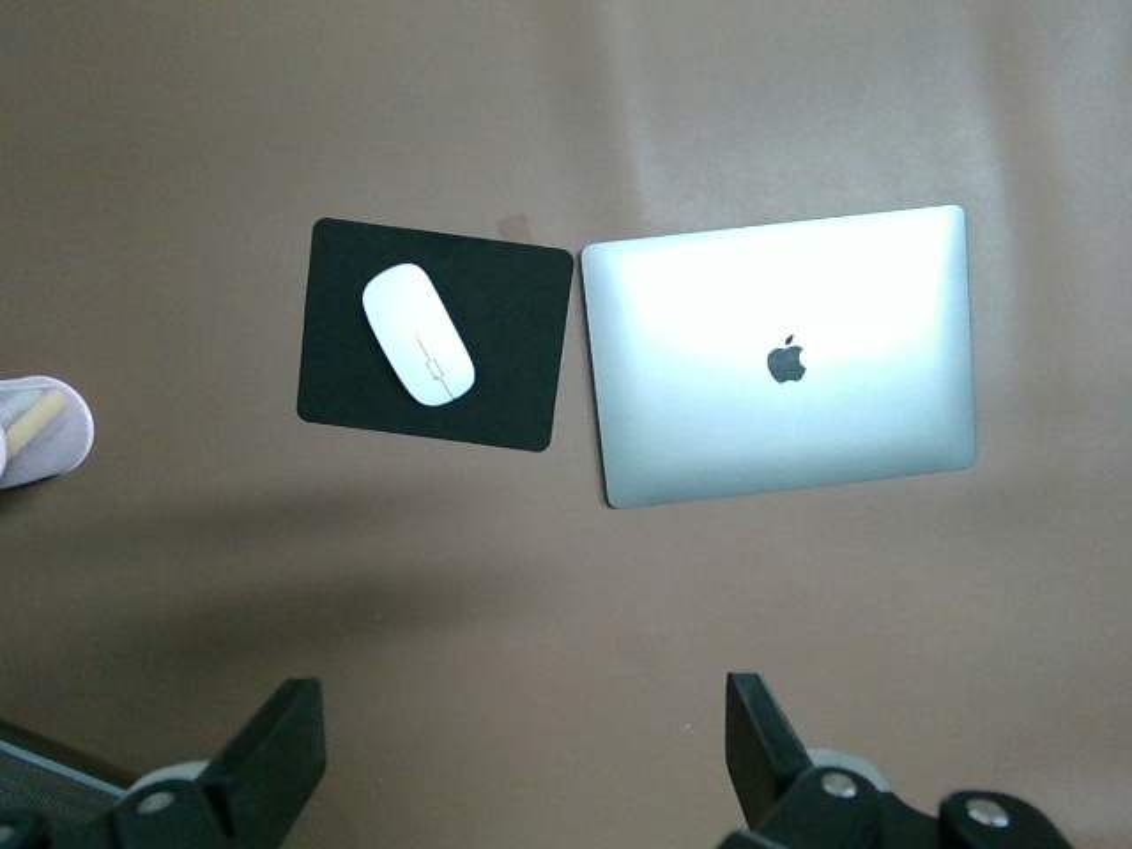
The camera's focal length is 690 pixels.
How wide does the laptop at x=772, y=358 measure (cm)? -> Approx. 21 centimeters
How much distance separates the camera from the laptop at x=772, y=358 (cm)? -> Approx. 54 centimeters
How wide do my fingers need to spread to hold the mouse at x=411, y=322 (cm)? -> Approx. 6 centimeters
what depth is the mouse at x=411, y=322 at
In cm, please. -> Approx. 52 centimeters
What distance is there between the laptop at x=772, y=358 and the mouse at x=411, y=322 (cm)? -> Approx. 28 centimeters
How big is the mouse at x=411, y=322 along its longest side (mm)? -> Approx. 112 millimeters
